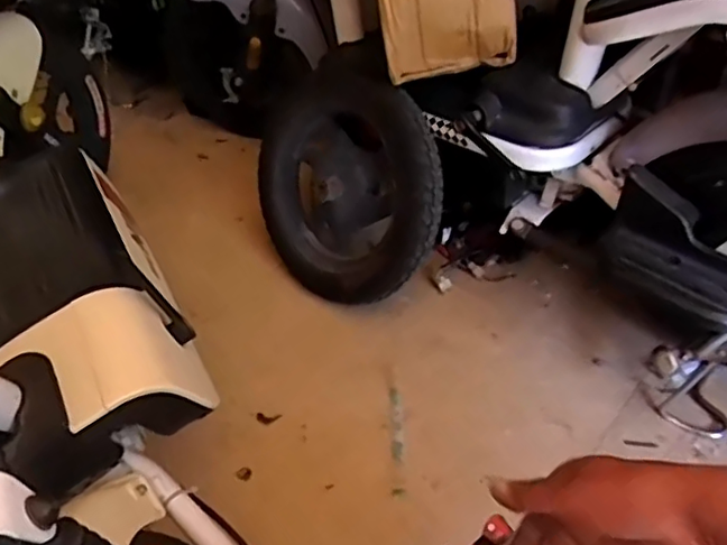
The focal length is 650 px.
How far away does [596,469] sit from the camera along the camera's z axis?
44.3 cm

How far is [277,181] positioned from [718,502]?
32.56 inches

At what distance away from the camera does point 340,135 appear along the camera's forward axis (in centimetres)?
100.3

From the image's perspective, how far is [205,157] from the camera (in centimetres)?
144.7

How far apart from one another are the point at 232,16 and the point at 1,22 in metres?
0.39

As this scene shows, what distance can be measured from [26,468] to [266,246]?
27.36 inches

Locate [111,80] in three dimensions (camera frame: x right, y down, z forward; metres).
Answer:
(-0.624, -0.477, 1.610)

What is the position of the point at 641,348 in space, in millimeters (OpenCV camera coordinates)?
(433, 118, 1013)

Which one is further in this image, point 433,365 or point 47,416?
point 433,365

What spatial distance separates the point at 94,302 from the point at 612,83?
66.6 cm

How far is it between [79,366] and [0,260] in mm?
303

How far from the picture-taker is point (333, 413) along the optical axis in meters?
0.92

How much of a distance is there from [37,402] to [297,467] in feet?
1.34

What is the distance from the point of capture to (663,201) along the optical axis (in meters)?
0.76

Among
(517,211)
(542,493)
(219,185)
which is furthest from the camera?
(219,185)

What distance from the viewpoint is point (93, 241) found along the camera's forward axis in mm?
747

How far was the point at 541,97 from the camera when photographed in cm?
87.5

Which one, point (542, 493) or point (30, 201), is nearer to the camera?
point (542, 493)

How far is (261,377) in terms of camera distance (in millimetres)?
976

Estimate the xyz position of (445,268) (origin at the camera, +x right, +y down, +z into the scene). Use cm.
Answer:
(13.9, -0.7, 109.7)

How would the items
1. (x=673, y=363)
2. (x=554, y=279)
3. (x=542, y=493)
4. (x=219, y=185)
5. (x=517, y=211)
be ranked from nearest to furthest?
1. (x=542, y=493)
2. (x=673, y=363)
3. (x=517, y=211)
4. (x=554, y=279)
5. (x=219, y=185)

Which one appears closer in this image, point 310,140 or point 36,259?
point 36,259

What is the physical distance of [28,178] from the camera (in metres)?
0.89
